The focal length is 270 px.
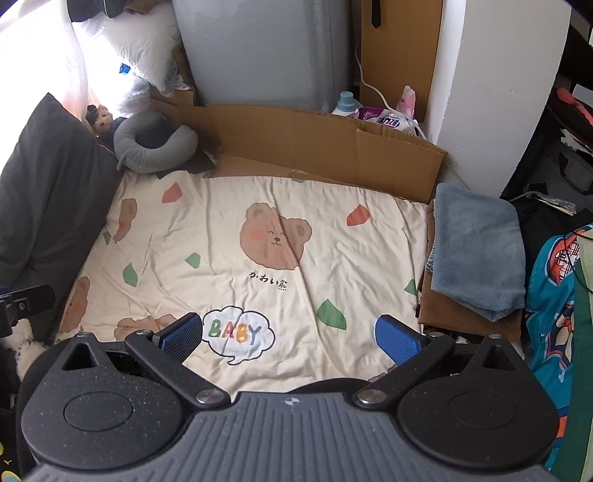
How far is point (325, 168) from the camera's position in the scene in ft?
2.589

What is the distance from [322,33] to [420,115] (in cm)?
45.4

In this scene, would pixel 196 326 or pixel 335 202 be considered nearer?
pixel 196 326

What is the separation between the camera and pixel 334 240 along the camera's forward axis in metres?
0.682

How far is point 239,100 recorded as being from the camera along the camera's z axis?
752 mm

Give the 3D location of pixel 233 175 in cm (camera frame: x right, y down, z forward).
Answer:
(-19.9, -24.7, 87.0)

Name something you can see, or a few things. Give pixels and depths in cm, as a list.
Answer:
- folded blue-grey towel (478, 245): 48.4 cm
- cream bear-print sheet (237, 237): 71.4 cm
- folded brown garment (467, 317): 47.1 cm

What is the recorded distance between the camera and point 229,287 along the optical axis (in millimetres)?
642

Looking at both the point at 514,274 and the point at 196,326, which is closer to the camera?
the point at 196,326

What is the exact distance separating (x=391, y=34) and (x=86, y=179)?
1035 millimetres

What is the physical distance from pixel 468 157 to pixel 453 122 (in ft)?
0.353

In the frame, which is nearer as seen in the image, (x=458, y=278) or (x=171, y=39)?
(x=458, y=278)

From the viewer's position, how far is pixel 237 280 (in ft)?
2.132

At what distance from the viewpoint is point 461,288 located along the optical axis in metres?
0.442

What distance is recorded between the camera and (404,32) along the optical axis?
578mm

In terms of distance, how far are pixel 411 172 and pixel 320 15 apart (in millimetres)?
466

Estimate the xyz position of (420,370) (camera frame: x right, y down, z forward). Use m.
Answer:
(0.035, 0.033, 0.066)

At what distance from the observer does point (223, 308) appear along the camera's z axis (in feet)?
2.018
